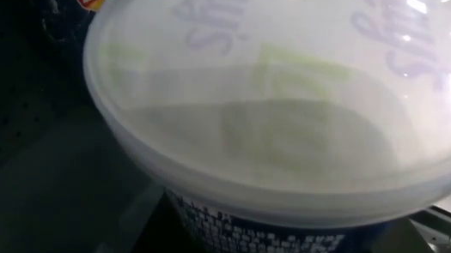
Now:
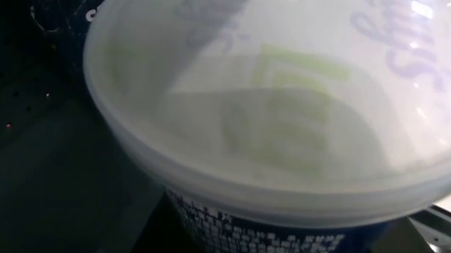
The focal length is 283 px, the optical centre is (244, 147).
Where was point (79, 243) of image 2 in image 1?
[83, 243]
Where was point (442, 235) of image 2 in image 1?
[440, 234]
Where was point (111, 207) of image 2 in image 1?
[113, 208]
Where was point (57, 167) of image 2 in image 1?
[63, 172]
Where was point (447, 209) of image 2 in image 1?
[445, 209]
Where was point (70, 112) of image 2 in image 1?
[76, 121]
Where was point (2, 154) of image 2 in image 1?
[12, 161]
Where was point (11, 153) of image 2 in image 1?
[21, 160]
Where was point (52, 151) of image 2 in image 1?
[59, 157]
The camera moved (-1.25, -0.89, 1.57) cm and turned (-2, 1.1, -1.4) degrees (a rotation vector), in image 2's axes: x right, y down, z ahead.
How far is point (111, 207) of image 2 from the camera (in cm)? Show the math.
Match in image 1: (113, 208)
Lens distortion: small
Corrected for the turn = (113, 208) rotated by (2, -1.1, 1.4) degrees = (106, 195)
Disparity in y = 195 - 207 = -12 px
Pixels from centre = 195 - 147 = 48 px
Depth = (focal length × move down - pixels from centre × move ahead) / disparity = (283 × (-0.89) - 48 × 1.57) / (-12) = (-251.87 - 75.36) / (-12) = -327.23 / (-12) = 27.3 cm
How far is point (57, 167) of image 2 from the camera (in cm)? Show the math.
Match in image 1: (63, 172)
Lens distortion: small
Corrected for the turn = (63, 172) rotated by (2, -1.1, 1.4) degrees = (55, 158)
Disparity in y = 158 - 167 = -9 px, too small to triangulate
Depth by eye ≈ 29.8 cm
